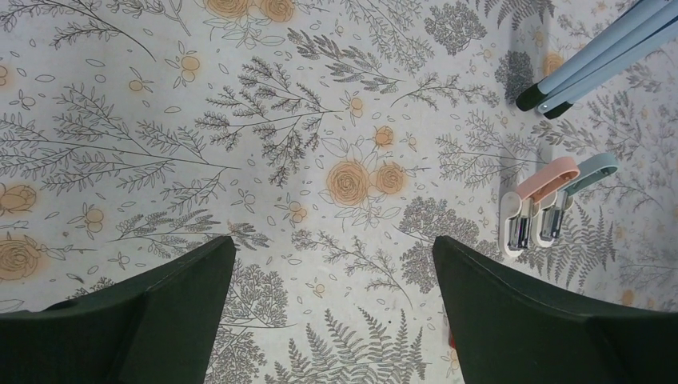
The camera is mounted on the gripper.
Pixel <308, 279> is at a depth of 28.6 centimeters.
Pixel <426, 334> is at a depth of 32.2 centimeters.
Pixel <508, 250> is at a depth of 34.8 centimeters.
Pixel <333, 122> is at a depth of 29.9 centimeters.
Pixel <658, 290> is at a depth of 43.8 centimeters.
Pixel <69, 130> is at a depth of 23.5 centimeters.
